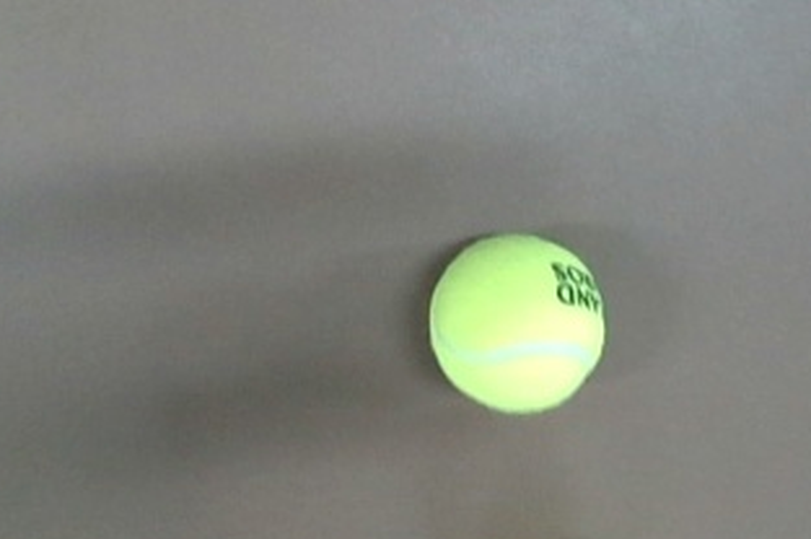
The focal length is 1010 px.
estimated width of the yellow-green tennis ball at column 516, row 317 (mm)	66
